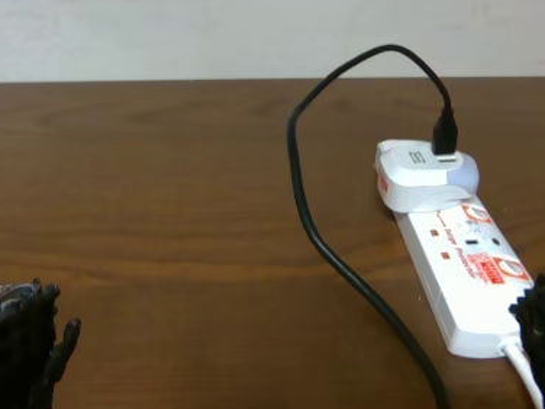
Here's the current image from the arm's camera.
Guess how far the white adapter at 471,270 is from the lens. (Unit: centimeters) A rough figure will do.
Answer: The depth is 29 centimeters.
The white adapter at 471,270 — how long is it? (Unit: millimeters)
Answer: close to 154 millimeters
